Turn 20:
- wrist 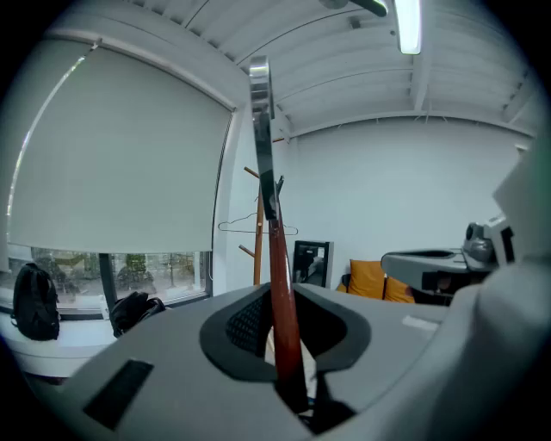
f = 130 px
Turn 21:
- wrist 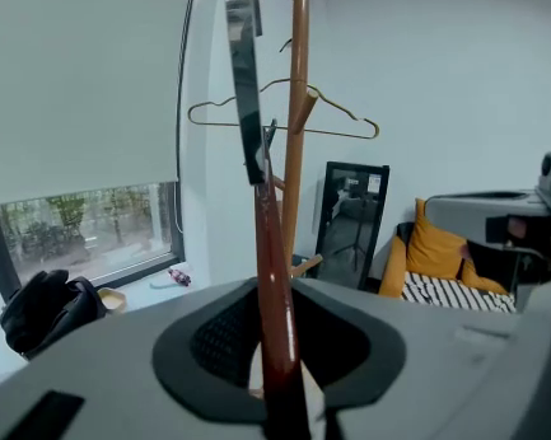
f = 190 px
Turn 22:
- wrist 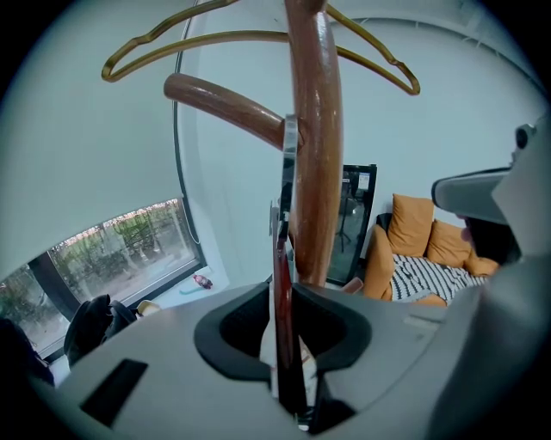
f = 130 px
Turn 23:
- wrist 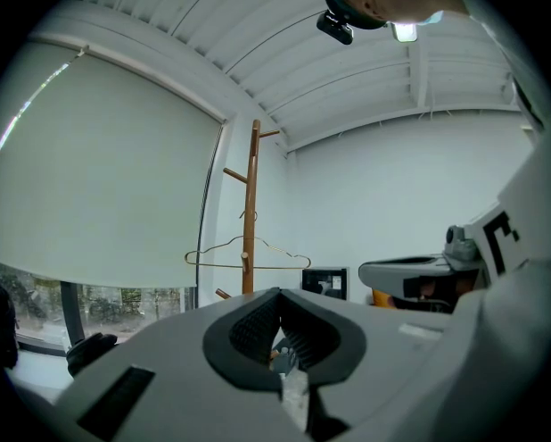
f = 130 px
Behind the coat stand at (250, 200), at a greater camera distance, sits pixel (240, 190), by 72 cm.
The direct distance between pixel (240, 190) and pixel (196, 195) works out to 38 cm.
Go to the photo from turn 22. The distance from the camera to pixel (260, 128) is 7 cm.
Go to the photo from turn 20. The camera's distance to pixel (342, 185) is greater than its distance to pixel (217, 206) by 39 cm.
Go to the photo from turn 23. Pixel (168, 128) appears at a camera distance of 81 cm.
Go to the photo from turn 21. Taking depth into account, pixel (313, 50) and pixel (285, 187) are 175 cm apart.
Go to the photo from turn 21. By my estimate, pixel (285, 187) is 36 cm from the camera.
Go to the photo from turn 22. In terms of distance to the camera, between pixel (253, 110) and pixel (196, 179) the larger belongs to pixel (196, 179).
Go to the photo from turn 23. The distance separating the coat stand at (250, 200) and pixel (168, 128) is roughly 116 cm.
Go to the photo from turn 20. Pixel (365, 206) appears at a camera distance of 143 cm.
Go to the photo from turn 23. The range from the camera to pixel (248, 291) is 35 cm.
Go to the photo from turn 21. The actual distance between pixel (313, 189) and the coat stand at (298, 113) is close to 142 cm.
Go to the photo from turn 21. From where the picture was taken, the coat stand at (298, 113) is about 28 cm away.
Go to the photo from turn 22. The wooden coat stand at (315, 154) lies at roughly 8 cm from the camera.
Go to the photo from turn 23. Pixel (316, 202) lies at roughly 168 cm from the camera.
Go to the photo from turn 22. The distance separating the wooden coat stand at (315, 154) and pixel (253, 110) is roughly 5 cm.
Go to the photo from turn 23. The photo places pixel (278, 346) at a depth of 108 cm.
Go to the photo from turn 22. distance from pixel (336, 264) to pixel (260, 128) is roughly 123 cm
